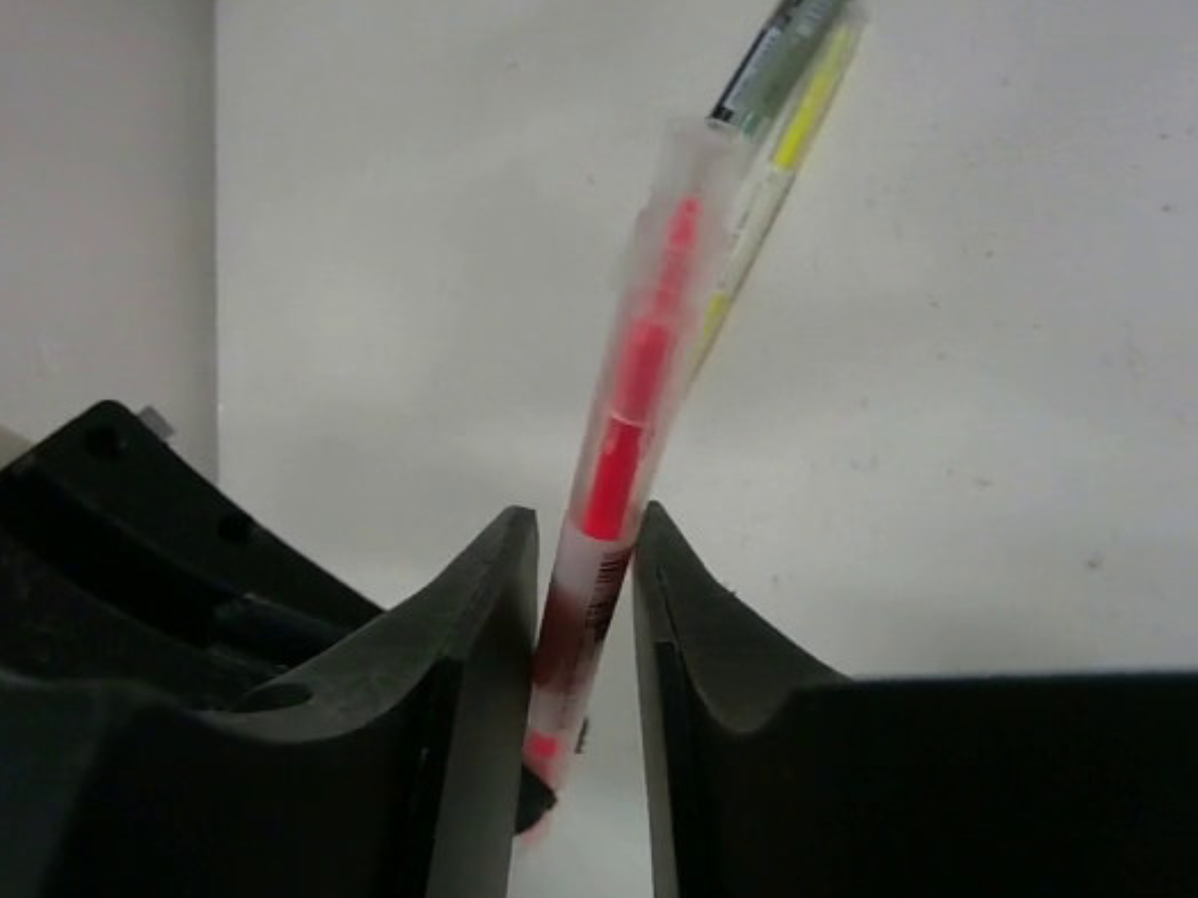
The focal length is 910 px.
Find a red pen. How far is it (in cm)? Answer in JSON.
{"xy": [616, 503], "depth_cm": 12.0}
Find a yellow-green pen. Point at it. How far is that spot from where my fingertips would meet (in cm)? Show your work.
Where the fingertips would meet: pixel (585, 523), depth ≈ 14.9 cm
Yellow-green pen: pixel (792, 142), depth ≈ 29.4 cm
Forward = object depth − fingertip depth = 29.4 − 14.9 = 14.5 cm
Right of the fingertips ≈ 6.2 cm
Down from the fingertips ≈ -10.5 cm
Total distance = √(forward² + right² + down²) = √(14.5² + 6.2² + (-10.5)²) = 18.9 cm
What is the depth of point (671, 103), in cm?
33.8
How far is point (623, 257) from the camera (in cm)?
35.6
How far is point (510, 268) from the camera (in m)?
0.416
